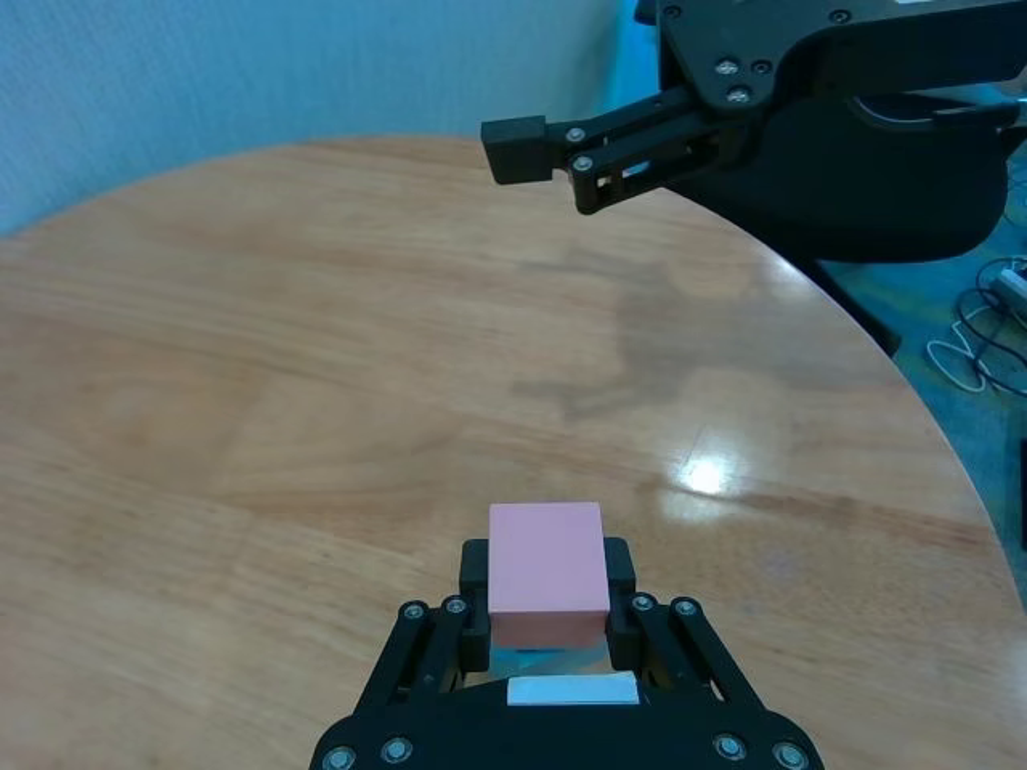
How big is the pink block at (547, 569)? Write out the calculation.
True span ≈ 3.7 cm
Edge pixels: (546, 504), (549, 647)
Span in the image = sqrt((549 - 546)^2 + (647 - 504)^2) = 143 px
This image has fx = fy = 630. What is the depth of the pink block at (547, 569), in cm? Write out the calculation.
Depth = focal length * true span / span in the image = 630 * 3.7 / 143 = 16.3 cm
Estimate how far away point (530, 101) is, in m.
0.95
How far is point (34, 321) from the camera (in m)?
0.35
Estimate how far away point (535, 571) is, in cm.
15.9
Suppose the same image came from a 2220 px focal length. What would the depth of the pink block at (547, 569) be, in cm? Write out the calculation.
Depth = focal length * true span / span in the image = 2220 * 3.7 / 143 = 57.4 cm
